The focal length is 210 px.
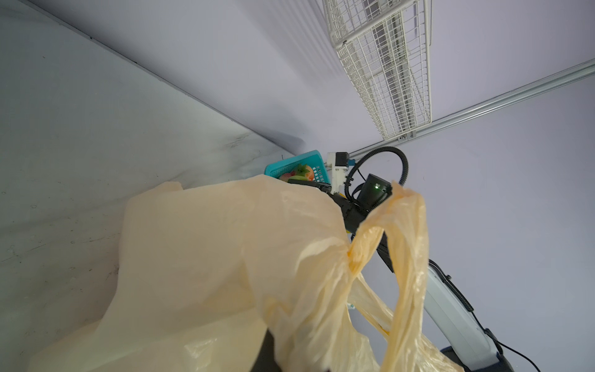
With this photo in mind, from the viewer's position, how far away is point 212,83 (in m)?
0.445

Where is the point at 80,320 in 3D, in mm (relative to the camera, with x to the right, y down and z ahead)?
(-229, 139, 226)

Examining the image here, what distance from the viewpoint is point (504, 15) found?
1.312 ft

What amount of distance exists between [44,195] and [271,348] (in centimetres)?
31.4

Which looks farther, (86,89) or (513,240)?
(513,240)

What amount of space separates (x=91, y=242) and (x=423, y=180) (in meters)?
0.885

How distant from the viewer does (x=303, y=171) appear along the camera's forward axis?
0.613m

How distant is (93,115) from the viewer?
0.941 ft

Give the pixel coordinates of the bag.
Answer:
[209,257]

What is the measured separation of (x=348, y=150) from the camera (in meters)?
0.868

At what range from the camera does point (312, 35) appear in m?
0.385

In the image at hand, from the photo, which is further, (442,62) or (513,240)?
(513,240)

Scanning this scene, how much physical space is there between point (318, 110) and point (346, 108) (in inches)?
3.39

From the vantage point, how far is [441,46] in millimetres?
444

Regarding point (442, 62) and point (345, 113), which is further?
point (345, 113)

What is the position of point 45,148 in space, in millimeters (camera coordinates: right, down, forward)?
(-282, -37, 239)

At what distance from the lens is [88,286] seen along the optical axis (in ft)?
0.780

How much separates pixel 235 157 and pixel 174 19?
0.848 feet
